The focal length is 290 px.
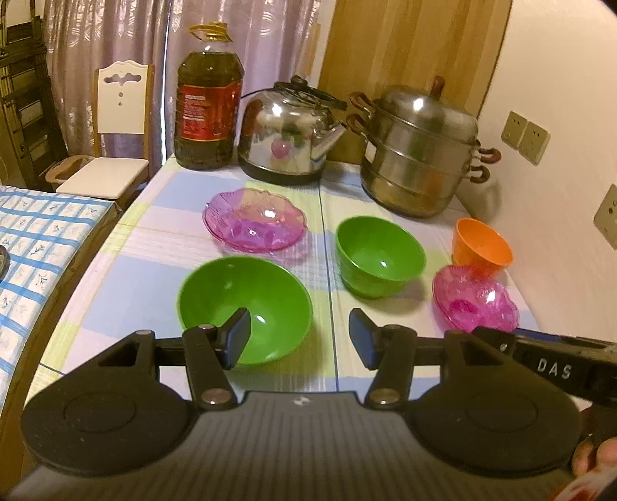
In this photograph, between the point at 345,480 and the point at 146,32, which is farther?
the point at 146,32

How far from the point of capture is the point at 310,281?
1.480 feet

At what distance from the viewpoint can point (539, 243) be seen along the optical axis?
0.48 m

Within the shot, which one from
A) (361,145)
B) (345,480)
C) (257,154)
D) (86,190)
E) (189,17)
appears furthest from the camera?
(189,17)

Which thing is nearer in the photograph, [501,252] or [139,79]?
[501,252]

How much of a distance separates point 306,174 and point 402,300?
0.37m

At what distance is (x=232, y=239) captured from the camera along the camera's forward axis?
0.48 m

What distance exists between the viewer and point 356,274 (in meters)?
0.39

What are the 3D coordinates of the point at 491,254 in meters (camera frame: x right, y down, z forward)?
(0.422, 0.022, 0.537)

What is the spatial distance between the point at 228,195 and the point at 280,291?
25.5cm

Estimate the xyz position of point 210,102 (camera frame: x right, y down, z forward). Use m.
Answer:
(-0.194, -0.305, 0.544)

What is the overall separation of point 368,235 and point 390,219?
0.17 metres

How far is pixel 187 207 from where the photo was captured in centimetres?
53.4

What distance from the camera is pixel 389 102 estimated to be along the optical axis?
55.1 cm

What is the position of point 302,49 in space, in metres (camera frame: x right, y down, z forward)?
(0.007, -1.045, 1.281)

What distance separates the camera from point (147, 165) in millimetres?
1318

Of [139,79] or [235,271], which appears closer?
[235,271]

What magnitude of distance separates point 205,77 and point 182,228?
32.2cm

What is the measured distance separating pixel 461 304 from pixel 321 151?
0.43 meters

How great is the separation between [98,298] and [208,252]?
194 mm

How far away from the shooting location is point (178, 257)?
0.43 m

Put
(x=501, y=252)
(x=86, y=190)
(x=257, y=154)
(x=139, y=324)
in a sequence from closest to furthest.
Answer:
(x=139, y=324) → (x=501, y=252) → (x=257, y=154) → (x=86, y=190)

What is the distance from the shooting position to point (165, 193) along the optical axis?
556 mm
